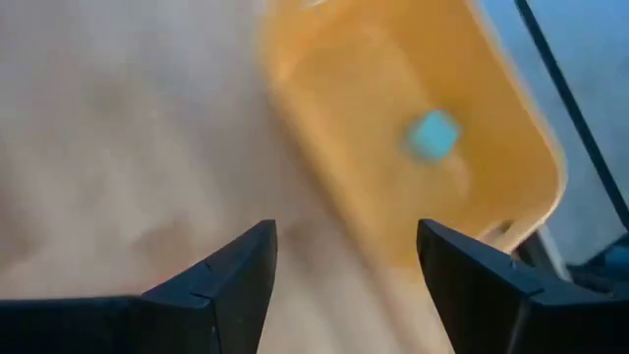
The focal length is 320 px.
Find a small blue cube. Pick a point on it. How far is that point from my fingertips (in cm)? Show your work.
Where the fingertips would meet: pixel (353, 232), depth ≈ 10.9 cm
Small blue cube: pixel (435, 132), depth ≈ 24.6 cm
Ahead = object depth - fingertip depth = 24.6 - 10.9 = 13.7 cm
Right of the fingertips ≈ 7.7 cm
Down from the fingertips ≈ -5.4 cm
Total distance = sqrt(ahead^2 + right^2 + down^2) = sqrt(13.7^2 + 7.7^2 + (-5.4)^2) = 16.6 cm
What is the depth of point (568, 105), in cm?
144.5
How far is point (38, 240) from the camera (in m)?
0.204
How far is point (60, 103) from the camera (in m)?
0.214
